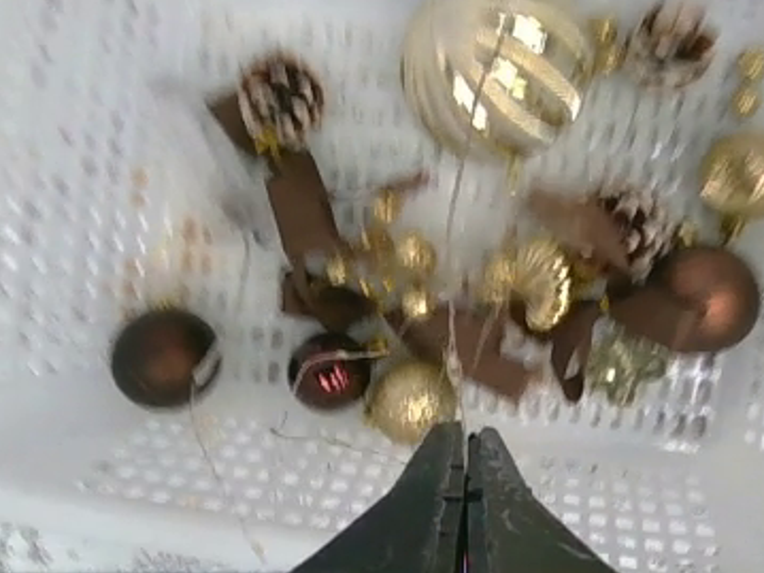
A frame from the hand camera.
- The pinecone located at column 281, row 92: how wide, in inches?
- 1.4 in.
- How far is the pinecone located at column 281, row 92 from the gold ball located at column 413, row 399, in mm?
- 144 mm.
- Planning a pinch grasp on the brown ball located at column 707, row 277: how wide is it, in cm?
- 4.2 cm.
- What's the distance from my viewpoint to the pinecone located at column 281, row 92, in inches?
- 14.1 in.
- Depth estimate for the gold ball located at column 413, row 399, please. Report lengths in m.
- 0.357 m.
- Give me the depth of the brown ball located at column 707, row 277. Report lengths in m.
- 0.334 m.
